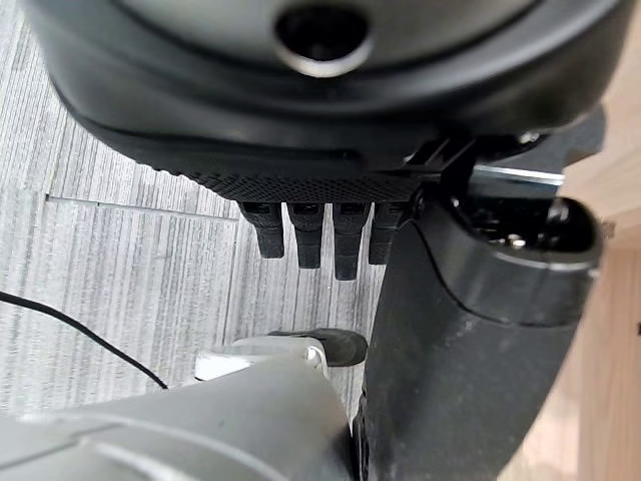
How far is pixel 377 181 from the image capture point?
76 mm

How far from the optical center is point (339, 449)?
9.5cm

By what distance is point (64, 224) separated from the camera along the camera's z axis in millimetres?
504

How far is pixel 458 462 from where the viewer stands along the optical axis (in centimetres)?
6.4

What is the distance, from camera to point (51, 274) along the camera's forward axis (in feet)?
1.62

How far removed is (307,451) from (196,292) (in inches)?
19.61

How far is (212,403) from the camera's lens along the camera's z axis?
79 millimetres

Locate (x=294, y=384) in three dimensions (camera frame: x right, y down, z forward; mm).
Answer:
(-15, 49, 112)

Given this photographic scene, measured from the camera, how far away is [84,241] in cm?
50.6

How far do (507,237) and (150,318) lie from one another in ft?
1.90

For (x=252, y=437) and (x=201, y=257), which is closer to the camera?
(x=252, y=437)

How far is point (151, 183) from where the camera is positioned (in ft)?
1.68

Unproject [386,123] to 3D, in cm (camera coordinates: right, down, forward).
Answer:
(0.8, -2.1, 5.0)

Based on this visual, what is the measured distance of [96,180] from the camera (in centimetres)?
50.7

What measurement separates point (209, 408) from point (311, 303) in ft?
1.52

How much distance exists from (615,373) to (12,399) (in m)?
0.86

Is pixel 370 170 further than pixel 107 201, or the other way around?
pixel 107 201

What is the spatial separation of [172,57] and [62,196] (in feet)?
2.08

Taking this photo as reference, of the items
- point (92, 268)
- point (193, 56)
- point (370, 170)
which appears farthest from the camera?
point (92, 268)

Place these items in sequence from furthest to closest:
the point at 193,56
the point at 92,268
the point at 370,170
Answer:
the point at 92,268, the point at 370,170, the point at 193,56

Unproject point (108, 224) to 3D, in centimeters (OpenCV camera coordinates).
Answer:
(-38.2, -4.6, 51.1)

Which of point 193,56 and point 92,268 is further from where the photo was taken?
point 92,268

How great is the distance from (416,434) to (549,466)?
44.6 centimetres
